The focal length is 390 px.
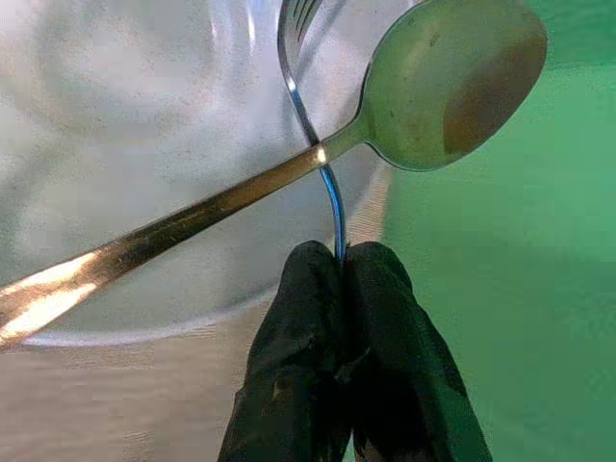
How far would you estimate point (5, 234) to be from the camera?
11.2 cm

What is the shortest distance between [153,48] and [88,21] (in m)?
0.02

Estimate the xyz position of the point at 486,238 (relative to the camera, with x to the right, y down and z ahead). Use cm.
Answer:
(9.7, 0.6, 21.1)

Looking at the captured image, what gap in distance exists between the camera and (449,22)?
111mm

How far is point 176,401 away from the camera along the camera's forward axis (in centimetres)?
17.2

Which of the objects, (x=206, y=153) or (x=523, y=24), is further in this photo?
(x=206, y=153)

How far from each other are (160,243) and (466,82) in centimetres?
10.4

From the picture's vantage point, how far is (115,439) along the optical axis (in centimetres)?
15.9

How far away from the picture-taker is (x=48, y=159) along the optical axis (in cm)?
11.9

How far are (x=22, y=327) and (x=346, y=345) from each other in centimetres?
5.7

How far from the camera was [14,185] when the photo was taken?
114 millimetres

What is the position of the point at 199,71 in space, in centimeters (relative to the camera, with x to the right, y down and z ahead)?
(-4.0, -5.8, 14.4)

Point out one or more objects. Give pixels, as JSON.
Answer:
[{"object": "fork", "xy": [308, 126]}]

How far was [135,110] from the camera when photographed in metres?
0.13

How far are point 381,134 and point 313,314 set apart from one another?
73 millimetres

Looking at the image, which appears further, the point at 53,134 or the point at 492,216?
the point at 492,216

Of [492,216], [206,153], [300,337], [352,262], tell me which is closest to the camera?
[300,337]

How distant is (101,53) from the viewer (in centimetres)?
12.3
